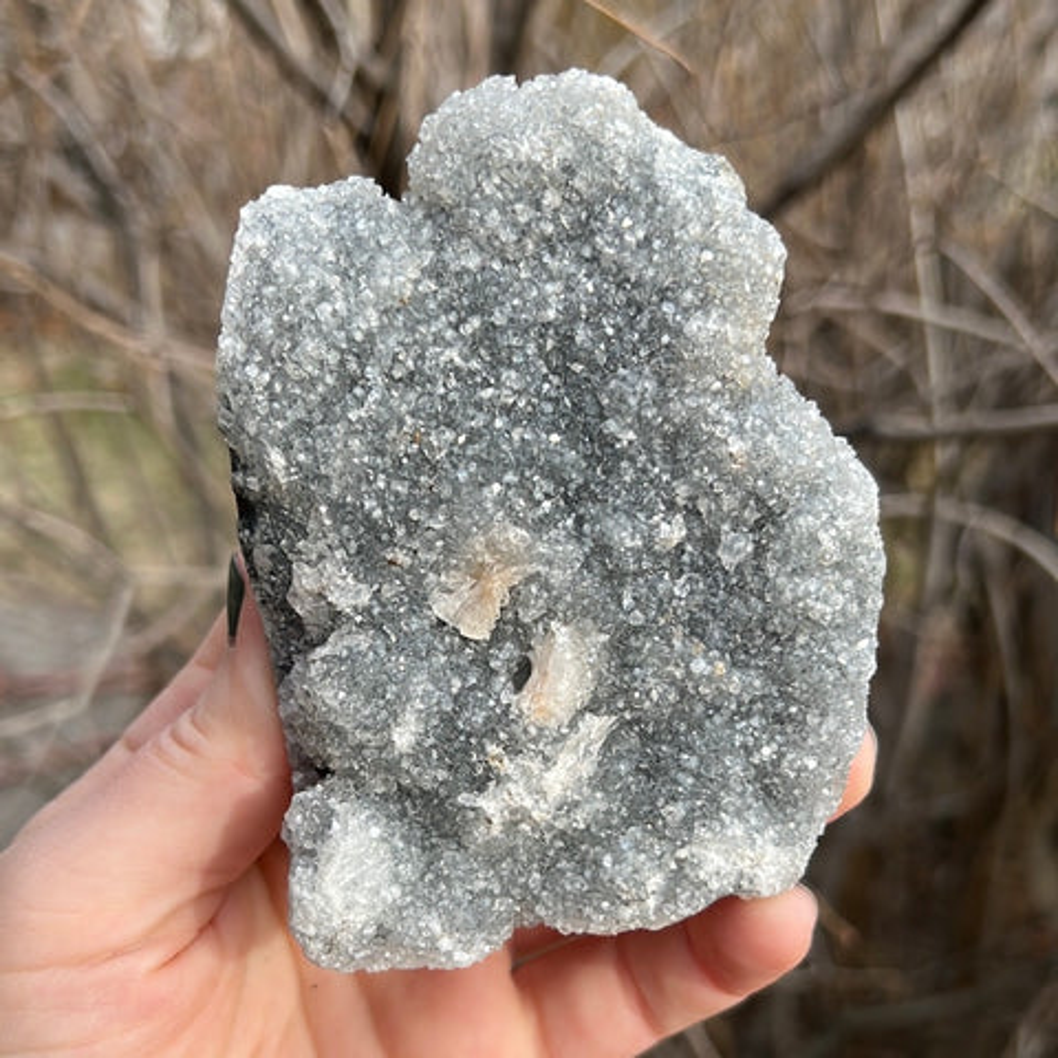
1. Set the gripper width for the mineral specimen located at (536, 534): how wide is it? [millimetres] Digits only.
78
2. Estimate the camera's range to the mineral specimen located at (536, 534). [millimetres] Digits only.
218
